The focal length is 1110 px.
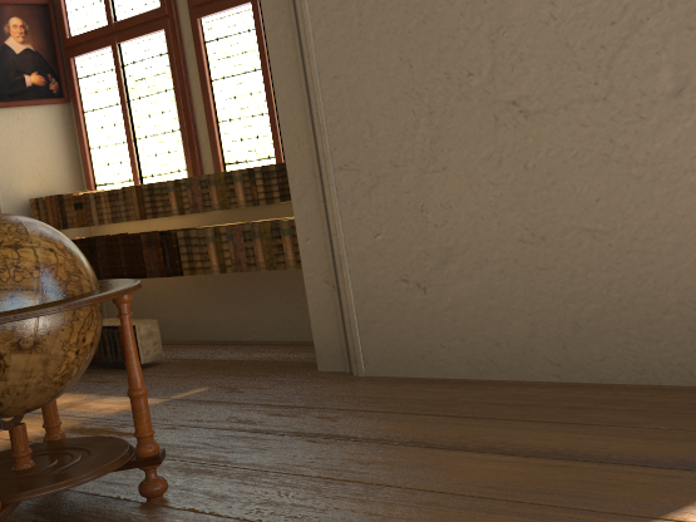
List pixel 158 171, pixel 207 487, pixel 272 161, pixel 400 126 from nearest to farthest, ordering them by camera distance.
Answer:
pixel 207 487, pixel 400 126, pixel 272 161, pixel 158 171

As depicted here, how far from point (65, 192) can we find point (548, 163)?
6044 millimetres

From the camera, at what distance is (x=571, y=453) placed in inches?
187

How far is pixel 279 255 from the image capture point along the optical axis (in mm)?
8071

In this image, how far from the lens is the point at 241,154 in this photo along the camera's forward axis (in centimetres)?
914

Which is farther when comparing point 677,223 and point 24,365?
point 677,223

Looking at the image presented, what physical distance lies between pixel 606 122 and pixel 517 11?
794 mm

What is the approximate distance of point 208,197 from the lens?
28.0ft

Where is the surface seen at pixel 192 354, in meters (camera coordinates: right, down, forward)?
(-1.28, 0.76, 9.22)

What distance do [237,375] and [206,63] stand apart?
9.16 feet

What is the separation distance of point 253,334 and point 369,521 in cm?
520

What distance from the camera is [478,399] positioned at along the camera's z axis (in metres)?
6.02

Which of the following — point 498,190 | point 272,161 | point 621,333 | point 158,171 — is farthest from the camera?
point 158,171

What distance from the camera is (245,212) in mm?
9257

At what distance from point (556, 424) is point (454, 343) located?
1.42 meters

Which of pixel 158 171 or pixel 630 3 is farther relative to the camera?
pixel 158 171

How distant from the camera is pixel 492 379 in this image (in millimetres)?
6461

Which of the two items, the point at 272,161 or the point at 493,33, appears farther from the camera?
the point at 272,161

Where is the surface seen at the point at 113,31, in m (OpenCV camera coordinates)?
(-2.10, -2.05, 9.97)

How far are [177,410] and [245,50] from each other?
10.6 ft

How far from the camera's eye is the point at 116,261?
949cm

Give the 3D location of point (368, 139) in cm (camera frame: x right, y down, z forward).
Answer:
(12, -74, 681)

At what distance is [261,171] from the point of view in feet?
26.5
